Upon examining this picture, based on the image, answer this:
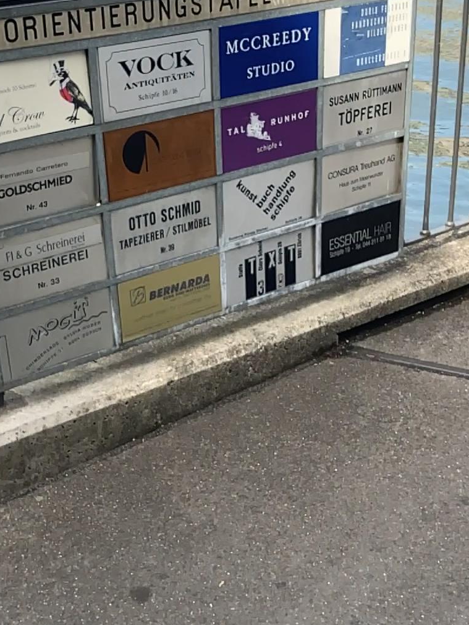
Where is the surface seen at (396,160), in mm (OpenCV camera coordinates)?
(495, -466, 3041)

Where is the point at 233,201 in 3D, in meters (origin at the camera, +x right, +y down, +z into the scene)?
(0.00, -0.30, 2.71)

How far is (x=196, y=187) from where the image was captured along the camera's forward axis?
8.60ft

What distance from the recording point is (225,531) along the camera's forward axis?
7.67 feet

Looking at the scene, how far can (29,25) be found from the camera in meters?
2.19

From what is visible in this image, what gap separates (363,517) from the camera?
7.69 ft

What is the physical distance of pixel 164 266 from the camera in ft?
8.66

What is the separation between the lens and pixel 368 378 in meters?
2.90

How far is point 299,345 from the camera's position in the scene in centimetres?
295

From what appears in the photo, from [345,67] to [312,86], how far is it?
122mm

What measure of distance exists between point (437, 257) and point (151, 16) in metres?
1.38

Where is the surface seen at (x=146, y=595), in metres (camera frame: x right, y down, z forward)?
(-0.19, 0.61, 2.15)

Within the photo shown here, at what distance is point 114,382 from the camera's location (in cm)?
266

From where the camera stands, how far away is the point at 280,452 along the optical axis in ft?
8.57
